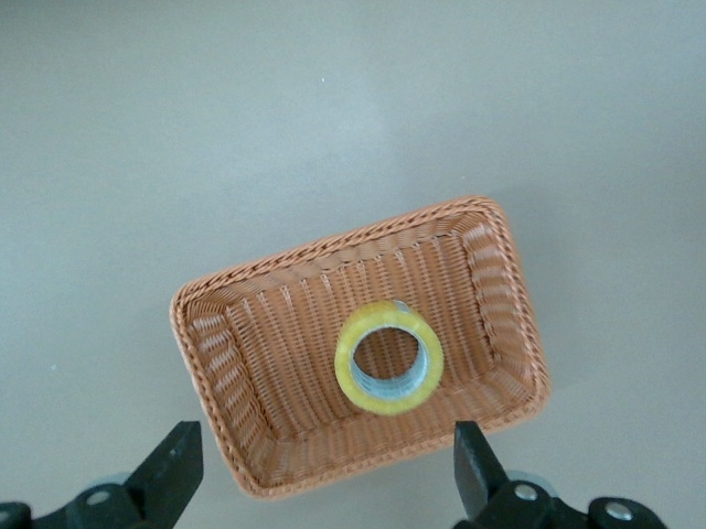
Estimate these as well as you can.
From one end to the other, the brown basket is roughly 33.5 centimeters.
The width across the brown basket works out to 23.7 centimeters.
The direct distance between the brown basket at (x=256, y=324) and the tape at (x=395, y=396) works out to 17.0 centimeters.
